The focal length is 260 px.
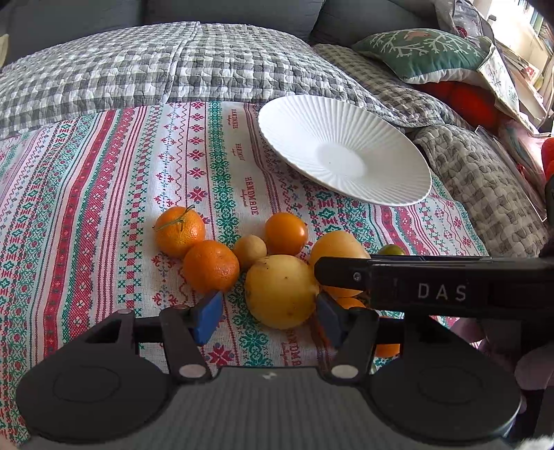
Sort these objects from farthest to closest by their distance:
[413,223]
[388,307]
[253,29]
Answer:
[253,29] → [413,223] → [388,307]

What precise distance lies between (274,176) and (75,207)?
196 millimetres

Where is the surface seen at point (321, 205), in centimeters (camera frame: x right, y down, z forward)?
(5.0, -3.0, 24.2)

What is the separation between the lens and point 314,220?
23.6 cm

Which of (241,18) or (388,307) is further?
(241,18)

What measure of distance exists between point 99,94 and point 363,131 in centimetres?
37.7

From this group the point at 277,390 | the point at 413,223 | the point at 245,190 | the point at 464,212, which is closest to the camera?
the point at 277,390

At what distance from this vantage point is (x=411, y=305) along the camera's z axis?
0.087 meters

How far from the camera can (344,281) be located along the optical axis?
133mm

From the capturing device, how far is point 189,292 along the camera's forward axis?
6.86 inches

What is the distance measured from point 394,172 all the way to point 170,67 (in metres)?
0.334

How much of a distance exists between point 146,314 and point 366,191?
0.218 m

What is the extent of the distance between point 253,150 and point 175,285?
0.592 ft

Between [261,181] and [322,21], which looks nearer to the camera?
[261,181]

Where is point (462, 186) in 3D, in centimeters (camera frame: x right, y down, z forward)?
(30.6, -8.1, 32.0)

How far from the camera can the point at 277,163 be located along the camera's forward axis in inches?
10.96

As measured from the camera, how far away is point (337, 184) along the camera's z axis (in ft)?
0.755

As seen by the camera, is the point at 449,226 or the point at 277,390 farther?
the point at 449,226

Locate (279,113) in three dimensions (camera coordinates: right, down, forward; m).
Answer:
(0.012, -0.148, 0.286)

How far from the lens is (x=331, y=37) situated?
2.145 feet

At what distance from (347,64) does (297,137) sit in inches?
18.31

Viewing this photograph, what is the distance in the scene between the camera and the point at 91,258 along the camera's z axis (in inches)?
6.51

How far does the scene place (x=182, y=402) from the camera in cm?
4.7
